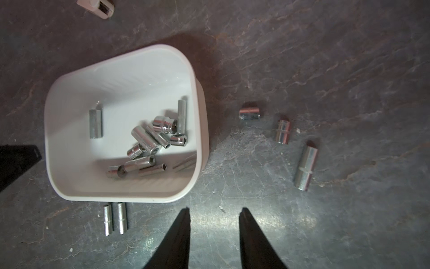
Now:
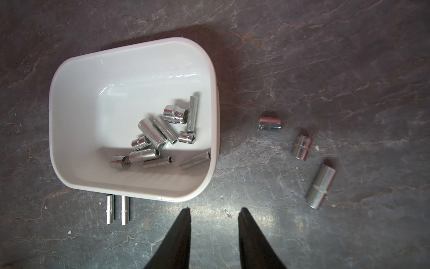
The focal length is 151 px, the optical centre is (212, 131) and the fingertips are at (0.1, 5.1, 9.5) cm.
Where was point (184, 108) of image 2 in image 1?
[173, 119]
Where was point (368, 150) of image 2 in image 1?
[347, 125]
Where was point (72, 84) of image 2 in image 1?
[64, 101]
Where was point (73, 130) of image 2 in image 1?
[68, 145]
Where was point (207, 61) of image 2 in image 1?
[186, 63]
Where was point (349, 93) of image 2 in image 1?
[320, 74]
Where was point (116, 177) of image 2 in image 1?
[113, 186]
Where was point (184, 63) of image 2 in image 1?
[168, 69]
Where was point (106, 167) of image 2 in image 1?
[103, 178]
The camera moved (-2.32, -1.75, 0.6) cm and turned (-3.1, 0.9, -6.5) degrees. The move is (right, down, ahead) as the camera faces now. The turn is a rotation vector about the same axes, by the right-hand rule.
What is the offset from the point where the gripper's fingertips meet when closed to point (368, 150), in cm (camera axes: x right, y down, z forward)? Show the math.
In image 1: (347, 125)
Lens distortion: small
Without the rotation = (347, 125) rotated by (3.1, -0.9, 6.5) degrees = (343, 132)
Shift in x = 343 - 368 = -25 px
Pixels from centre = 343 - 212 = 131 px
Depth = (focal length · move right - pixels from centre · move ahead) / shift = (151 · (-2.32) - 131 · 0.6) / (-25) = (-350.32 - 78.6) / (-25) = -428.92 / (-25) = 17.2 cm
Right of the camera ≈ 17.9 cm
Down from the camera ≈ 2.0 cm
From the fingertips = (right, down, depth) - fingertips = (17.9, 2.0, 17.2) - (0.1, 5.1, 9.5) = (17.8, -3.1, 7.7) cm
Between the fingers? no
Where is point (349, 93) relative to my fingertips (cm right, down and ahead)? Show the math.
In image 1: (320, 74)
Lens distortion: small
Without the rotation = (320, 74) rotated by (3.1, -0.9, 6.5) degrees = (325, 78)
Shift in x = 325 - 349 = -24 px
Pixels from centre = 325 - 212 = 113 px
Depth = (focal length · move right - pixels from centre · move ahead) / shift = (151 · (-2.32) - 113 · 0.6) / (-24) = (-350.32 - 67.8) / (-24) = -418.12 / (-24) = 17.4 cm
Right of the camera ≈ 15.8 cm
Down from the camera ≈ -4.2 cm
From the fingertips = (right, down, depth) - fingertips = (15.8, -4.2, 17.4) - (0.1, 5.1, 9.5) = (15.7, -9.3, 7.9) cm
Between the fingers? no
